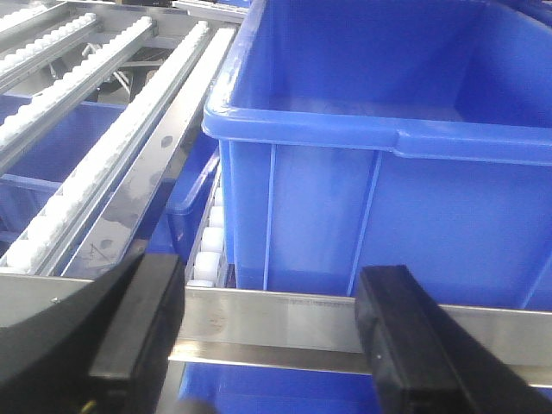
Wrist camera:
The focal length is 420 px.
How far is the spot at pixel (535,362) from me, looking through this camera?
Approximately 0.373 metres
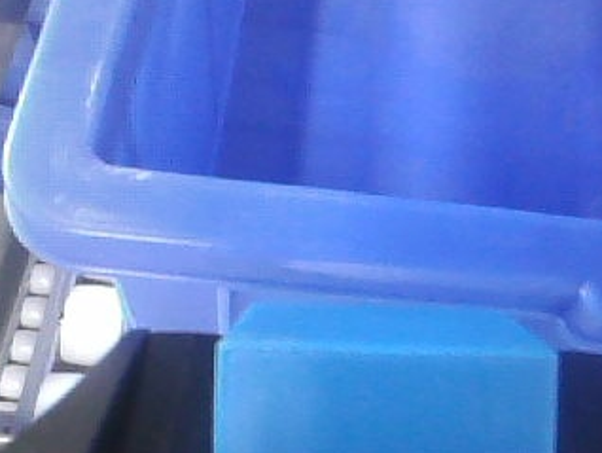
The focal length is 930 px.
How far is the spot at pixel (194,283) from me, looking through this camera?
Approximately 0.212 metres
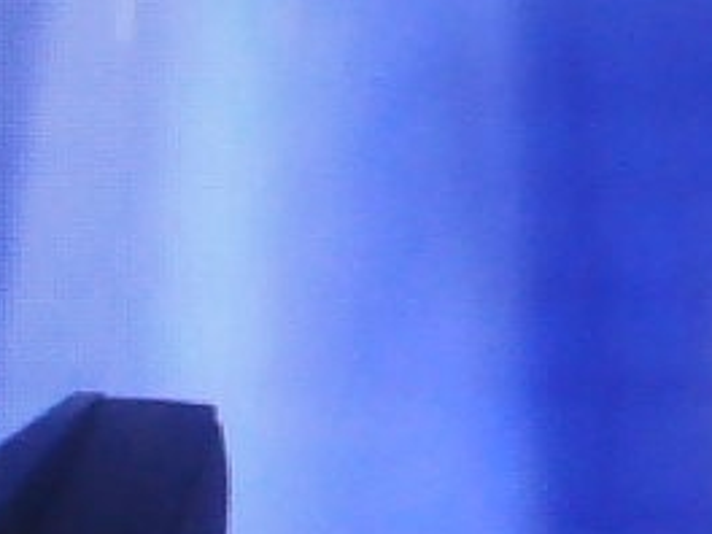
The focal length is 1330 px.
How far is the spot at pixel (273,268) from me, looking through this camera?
Approximately 0.363 metres
